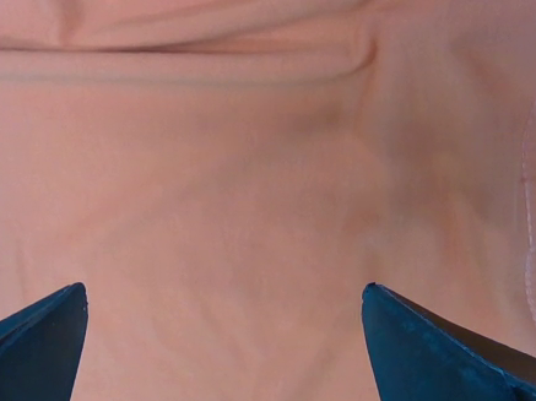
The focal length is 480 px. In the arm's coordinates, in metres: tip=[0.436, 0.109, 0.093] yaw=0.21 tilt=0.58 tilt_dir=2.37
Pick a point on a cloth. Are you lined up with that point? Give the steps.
Cloth: pixel (231, 131)
Spot straight below the gripper: (285, 212)
Error right in the image ≈ -0.025 m
Error up in the image ≈ 0.035 m
Image right, in the arm's axes = (cos(yaw), sin(yaw)) = (cos(0.21), sin(0.21)) = (0.978, 0.208)
Image up, in the arm's axes = (-sin(yaw), cos(yaw)) = (-0.208, 0.978)
Move = error right × image right + error up × image up = -0.025 × (0.978, 0.208) + 0.035 × (-0.208, 0.978) = (-0.032, 0.029) m
New position = tip + move = (0.436, 0.109) + (-0.032, 0.029) = (0.404, 0.138) m
Length of the move = √((-0.032)² + 0.029²) = 0.043 m
Lined up (within 0.02 m)? 0.043 ≥ 0.02, so no
